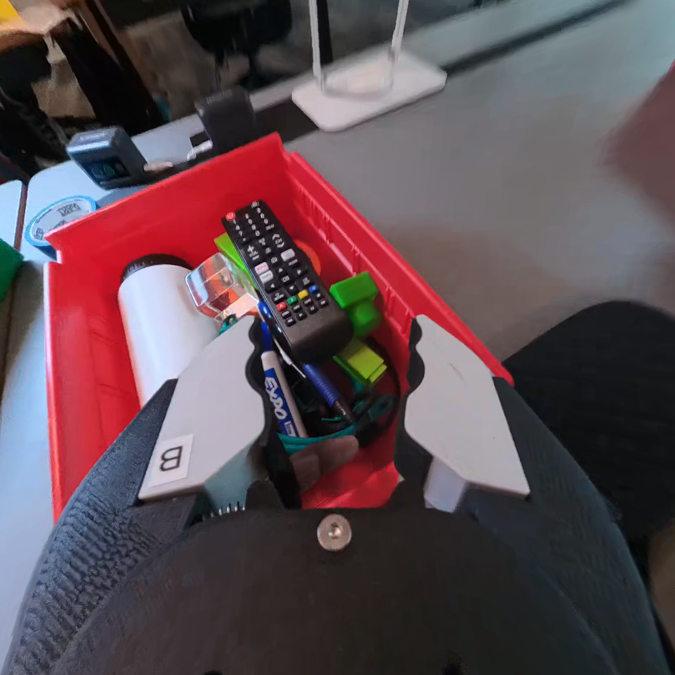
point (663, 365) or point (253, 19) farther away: Point (253, 19).
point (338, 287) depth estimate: 204 millimetres.
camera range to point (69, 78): 2294 millimetres.
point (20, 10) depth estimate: 1069 millimetres.
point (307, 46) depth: 2322 millimetres.
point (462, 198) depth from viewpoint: 334 millimetres.
